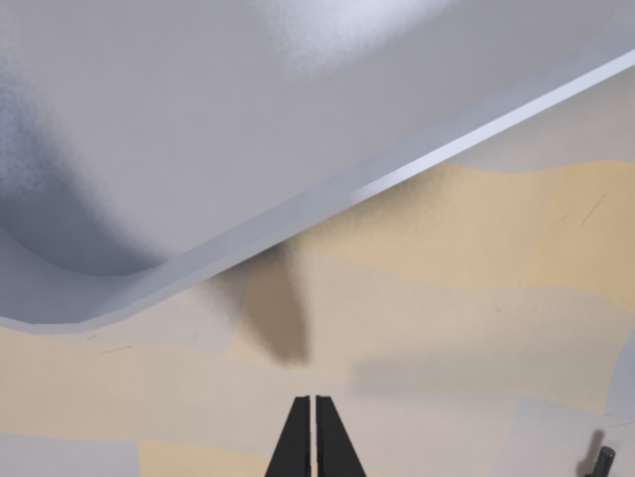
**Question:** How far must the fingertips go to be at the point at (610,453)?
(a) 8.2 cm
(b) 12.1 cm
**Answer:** (b) 12.1 cm

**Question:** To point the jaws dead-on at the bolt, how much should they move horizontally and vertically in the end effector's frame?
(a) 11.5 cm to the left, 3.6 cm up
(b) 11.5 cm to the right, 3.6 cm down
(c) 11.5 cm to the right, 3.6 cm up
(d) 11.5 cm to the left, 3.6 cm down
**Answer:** (b) 11.5 cm to the right, 3.6 cm down

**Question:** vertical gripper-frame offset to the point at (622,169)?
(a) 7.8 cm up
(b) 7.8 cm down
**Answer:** (a) 7.8 cm up

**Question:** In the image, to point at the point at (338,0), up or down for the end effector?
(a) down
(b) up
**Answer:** (b) up

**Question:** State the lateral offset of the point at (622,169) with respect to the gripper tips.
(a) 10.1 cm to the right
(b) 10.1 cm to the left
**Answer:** (a) 10.1 cm to the right

